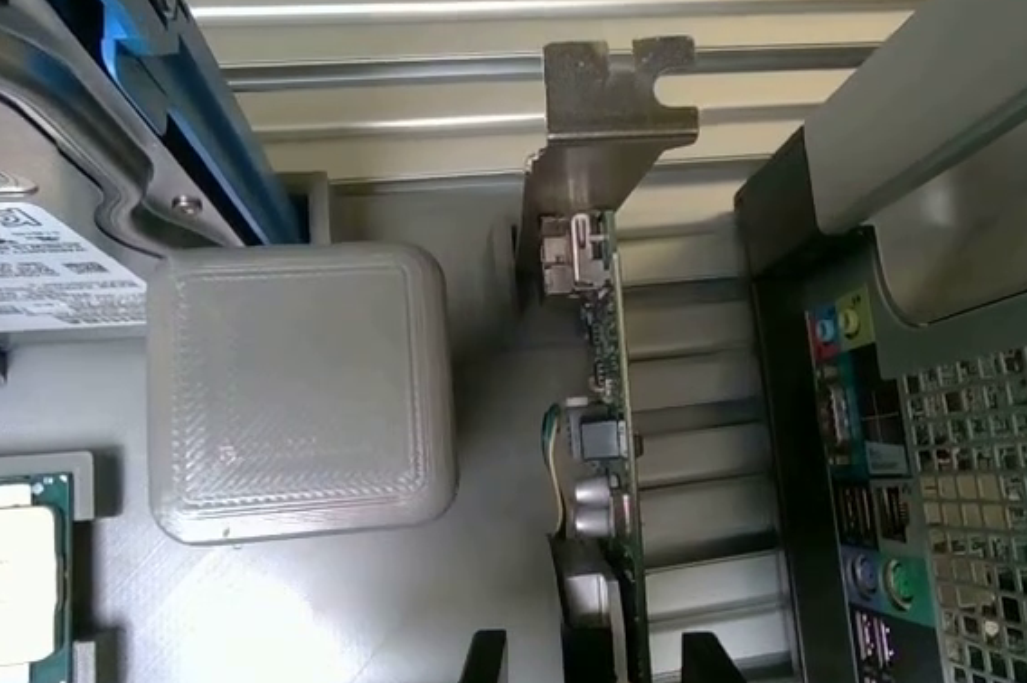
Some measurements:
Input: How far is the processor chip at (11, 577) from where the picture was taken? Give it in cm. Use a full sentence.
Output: The camera sees the processor chip at (11, 577) at a depth of 17.0 centimetres.
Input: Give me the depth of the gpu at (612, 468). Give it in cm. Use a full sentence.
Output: Measured from the camera, the gpu at (612, 468) is 13.1 centimetres away.
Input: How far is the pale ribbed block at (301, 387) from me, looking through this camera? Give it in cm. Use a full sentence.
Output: From the viewpoint of this photo, the pale ribbed block at (301, 387) is 6.5 centimetres away.
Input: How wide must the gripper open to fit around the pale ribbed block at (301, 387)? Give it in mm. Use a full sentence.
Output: The pale ribbed block at (301, 387) is roughly 28 millimetres across.
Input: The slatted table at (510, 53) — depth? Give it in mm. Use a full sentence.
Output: In camera coordinates, the slatted table at (510, 53) has a depth of 232 millimetres.
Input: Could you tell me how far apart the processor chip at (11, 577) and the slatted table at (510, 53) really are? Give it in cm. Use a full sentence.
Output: In the real scene, the processor chip at (11, 577) and the slatted table at (510, 53) are separated by 20.4 centimetres, point to point.
